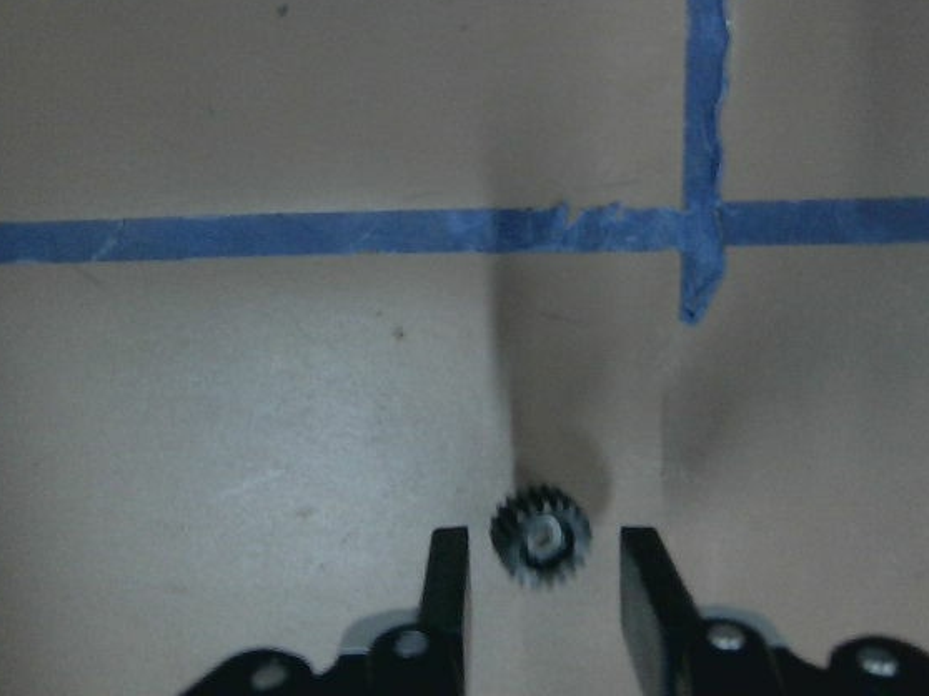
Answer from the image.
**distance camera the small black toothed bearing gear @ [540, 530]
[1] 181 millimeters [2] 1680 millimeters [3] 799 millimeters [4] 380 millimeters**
[1]

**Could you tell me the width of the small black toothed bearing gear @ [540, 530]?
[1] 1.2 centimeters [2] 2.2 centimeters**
[2]

